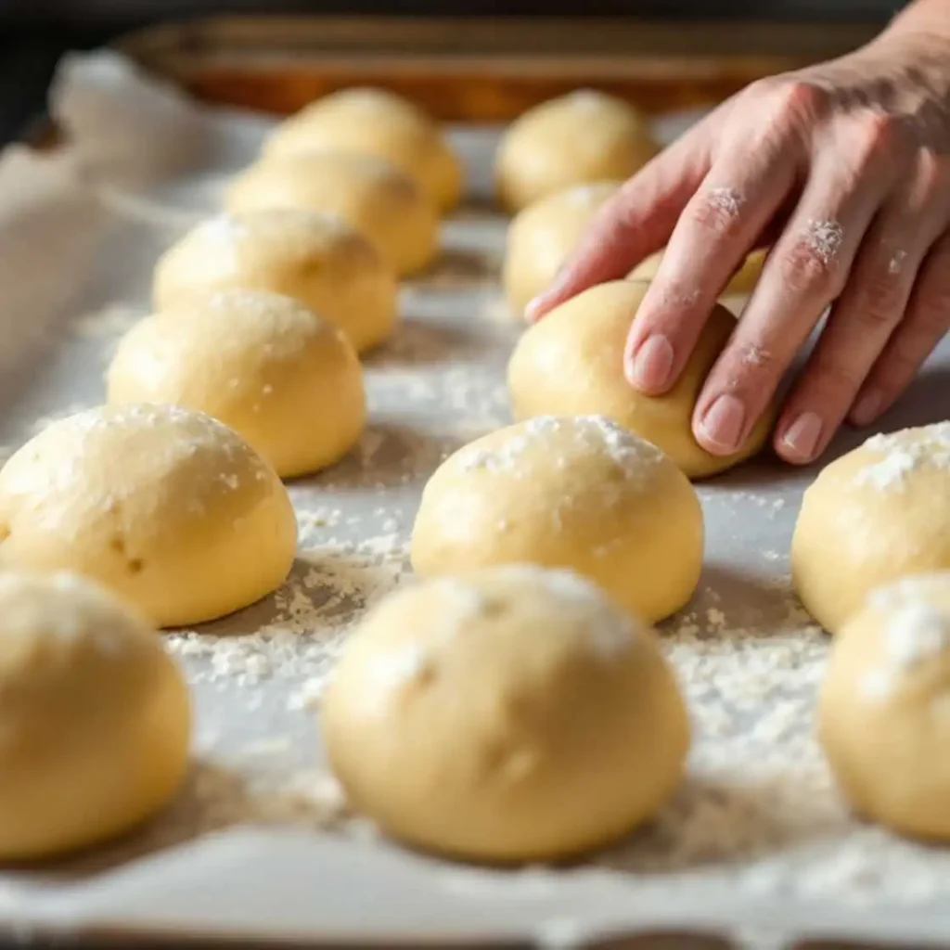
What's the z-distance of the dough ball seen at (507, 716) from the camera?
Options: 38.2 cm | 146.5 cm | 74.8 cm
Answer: 38.2 cm
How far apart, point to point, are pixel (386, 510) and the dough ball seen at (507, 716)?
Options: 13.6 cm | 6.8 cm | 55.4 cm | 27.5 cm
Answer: 13.6 cm
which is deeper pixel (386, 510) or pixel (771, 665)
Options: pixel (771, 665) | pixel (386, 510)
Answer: pixel (386, 510)
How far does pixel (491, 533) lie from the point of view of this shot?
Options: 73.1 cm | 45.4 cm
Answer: 45.4 cm
